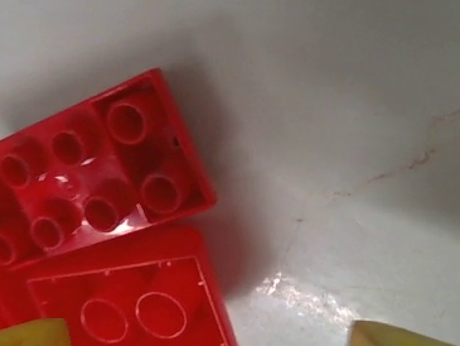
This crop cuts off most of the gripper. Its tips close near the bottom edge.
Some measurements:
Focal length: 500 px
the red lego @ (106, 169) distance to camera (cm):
11.1
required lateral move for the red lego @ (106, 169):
left
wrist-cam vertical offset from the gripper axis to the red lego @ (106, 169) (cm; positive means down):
-2.2
